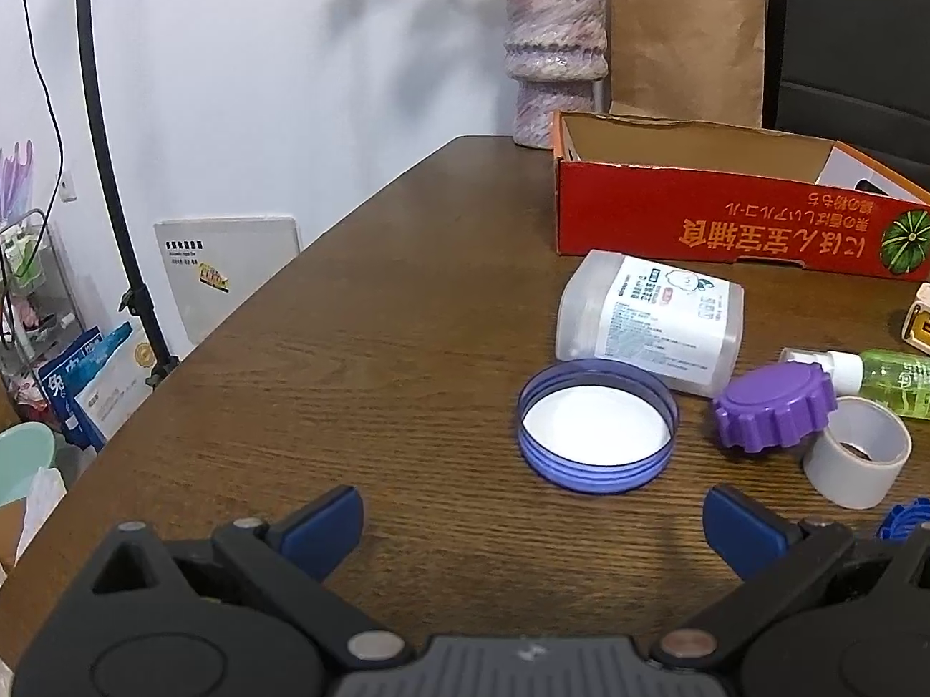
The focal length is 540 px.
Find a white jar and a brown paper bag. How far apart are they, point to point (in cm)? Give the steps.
White jar: at (650, 323), depth ≈ 22.9 cm
Brown paper bag: at (686, 46), depth ≈ 58.4 cm
Gap in the image plane ≈ 41.2 cm
Depth gap = 58.4 - 22.9 = 35.5 cm
Total distance = √(gap in the image plane² + depth gap²) = √(41.2² + 35.5²) = 54.4 cm
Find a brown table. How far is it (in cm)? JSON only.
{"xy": [367, 340], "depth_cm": 28.8}
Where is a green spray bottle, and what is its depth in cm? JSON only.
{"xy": [918, 383], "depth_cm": 21.3}
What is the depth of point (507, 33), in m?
0.59
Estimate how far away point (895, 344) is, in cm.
29.0
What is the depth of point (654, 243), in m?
0.37
